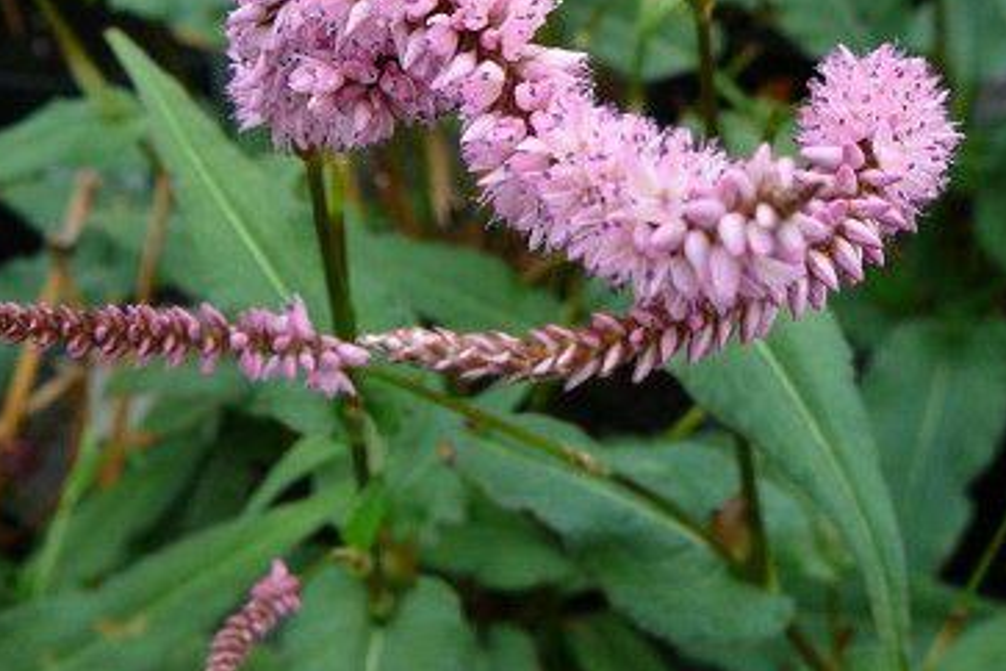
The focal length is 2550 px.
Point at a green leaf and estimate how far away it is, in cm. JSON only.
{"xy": [816, 447], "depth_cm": 33.6}
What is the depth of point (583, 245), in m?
0.25
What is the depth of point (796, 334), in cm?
34.8
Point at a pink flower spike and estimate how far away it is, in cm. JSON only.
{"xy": [173, 336], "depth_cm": 26.7}
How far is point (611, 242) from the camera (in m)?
0.25
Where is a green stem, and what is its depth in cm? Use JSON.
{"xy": [336, 295], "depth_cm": 32.7}
